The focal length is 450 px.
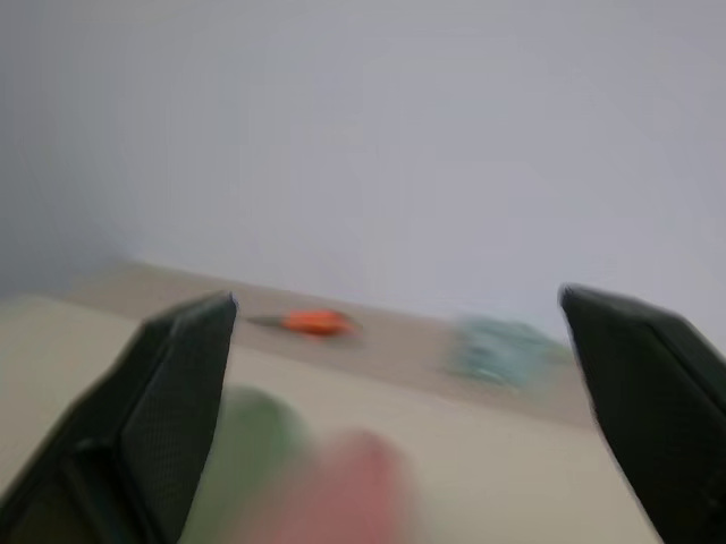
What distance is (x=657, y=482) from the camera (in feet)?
0.232

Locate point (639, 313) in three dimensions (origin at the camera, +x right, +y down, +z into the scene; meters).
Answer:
(0.048, 0.007, 0.076)

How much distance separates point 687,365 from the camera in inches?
2.53

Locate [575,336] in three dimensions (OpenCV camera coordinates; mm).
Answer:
(47, 14, 96)

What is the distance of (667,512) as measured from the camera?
69mm

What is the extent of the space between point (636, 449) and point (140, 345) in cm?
8.4

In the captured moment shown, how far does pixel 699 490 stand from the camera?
0.062 m

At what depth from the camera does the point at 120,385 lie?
0.204 ft

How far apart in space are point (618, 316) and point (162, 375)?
7.6cm

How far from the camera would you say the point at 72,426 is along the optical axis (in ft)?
0.190

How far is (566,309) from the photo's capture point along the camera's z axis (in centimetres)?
10.0

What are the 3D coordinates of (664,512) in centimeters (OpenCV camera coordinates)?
(4.8, 3.8, 6.9)

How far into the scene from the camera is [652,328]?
0.071 meters

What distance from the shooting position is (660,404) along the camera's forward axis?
0.068 m
